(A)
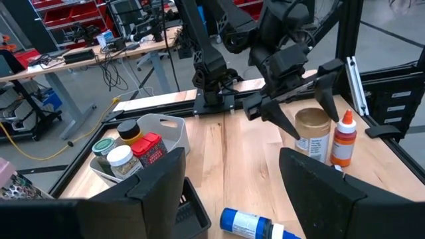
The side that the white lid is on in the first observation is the left.
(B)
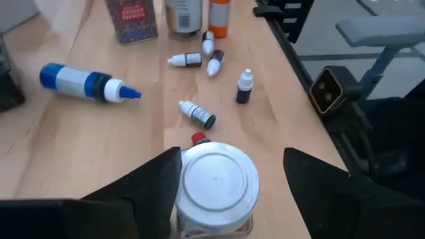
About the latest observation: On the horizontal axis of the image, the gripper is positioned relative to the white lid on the right.
